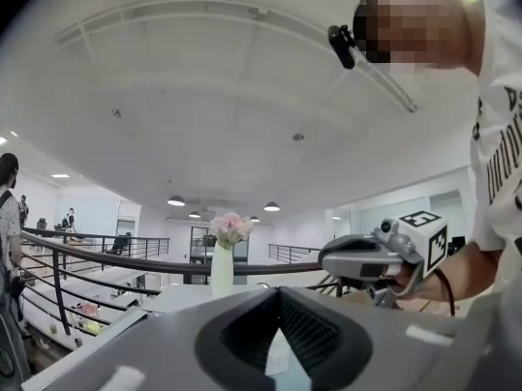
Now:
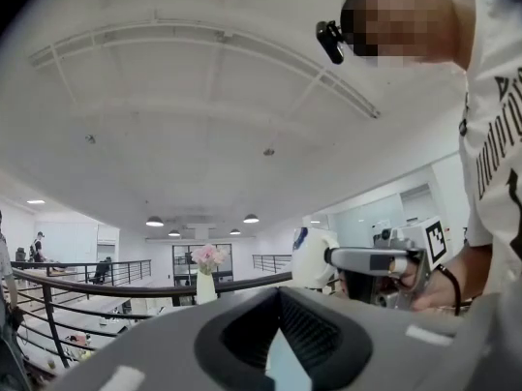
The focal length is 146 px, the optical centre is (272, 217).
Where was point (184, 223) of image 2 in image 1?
[205, 205]
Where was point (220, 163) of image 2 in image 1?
[246, 146]
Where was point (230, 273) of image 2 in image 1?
[244, 259]
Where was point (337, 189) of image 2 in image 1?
[366, 183]
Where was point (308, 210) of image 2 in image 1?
[332, 203]
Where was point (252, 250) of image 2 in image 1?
[269, 239]
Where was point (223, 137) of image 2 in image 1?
[251, 120]
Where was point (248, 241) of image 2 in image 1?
[266, 230]
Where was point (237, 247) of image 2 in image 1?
[255, 234]
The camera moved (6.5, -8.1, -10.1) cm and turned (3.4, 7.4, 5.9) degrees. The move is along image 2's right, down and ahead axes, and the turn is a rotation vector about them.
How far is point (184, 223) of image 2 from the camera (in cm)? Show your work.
Match in image 1: (205, 205)
Lens distortion: too large to triangulate
Estimated depth ~ 649.2 cm
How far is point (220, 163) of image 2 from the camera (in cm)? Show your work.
Match in image 1: (246, 146)
Lens distortion: small
Without the rotation = (246, 146) rotated by (-3.4, -7.4, -5.9) degrees = (220, 158)
Parallax in y = 158 - 163 = -5 px, too small to triangulate
Estimated depth ~ 359.9 cm
